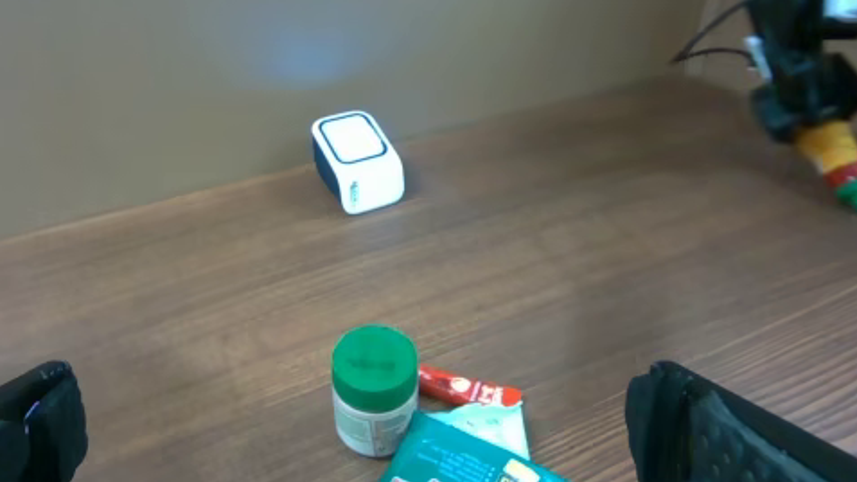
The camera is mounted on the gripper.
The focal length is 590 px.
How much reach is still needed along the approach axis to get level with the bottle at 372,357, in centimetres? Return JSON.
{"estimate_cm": 26.4}
